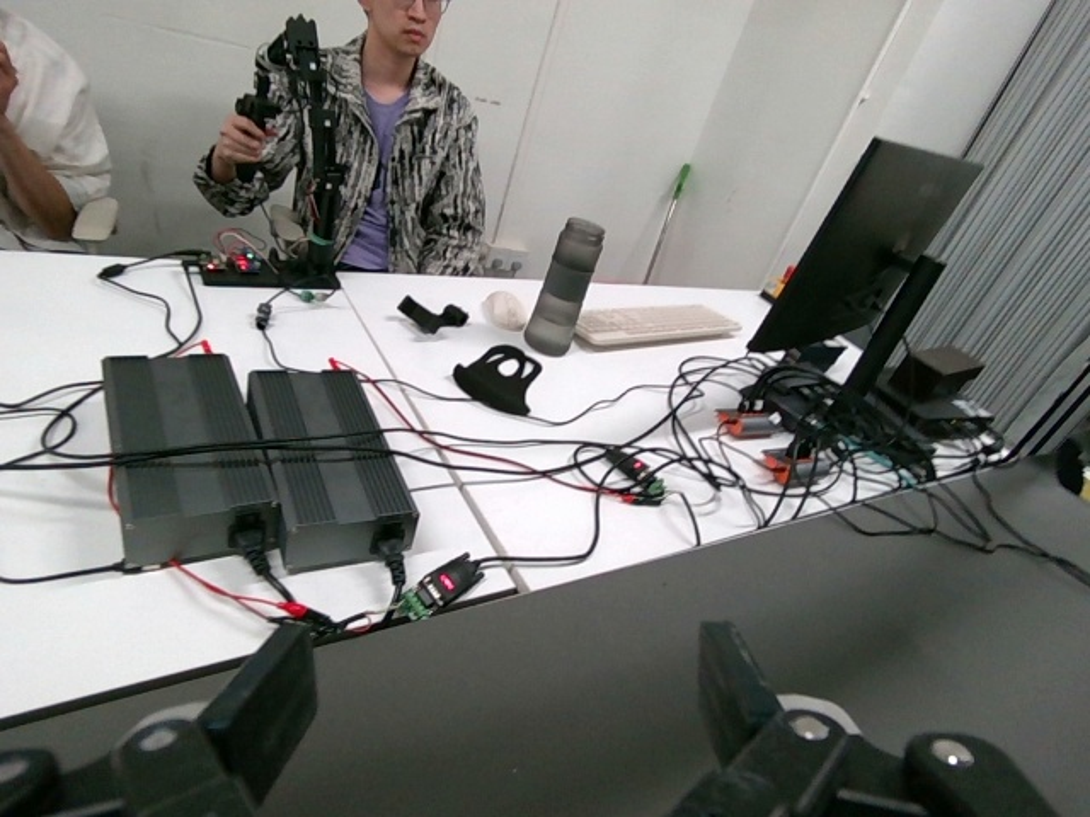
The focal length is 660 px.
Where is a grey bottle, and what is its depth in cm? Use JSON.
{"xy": [564, 285], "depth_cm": 102.4}
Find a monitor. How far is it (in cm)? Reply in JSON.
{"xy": [862, 239], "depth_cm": 92.8}
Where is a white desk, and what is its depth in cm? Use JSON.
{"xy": [511, 496], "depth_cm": 76.9}
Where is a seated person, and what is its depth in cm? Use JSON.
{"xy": [384, 143], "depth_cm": 147.8}
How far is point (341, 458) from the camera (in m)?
0.646
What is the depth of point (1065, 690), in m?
0.770
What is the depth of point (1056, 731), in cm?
70.9
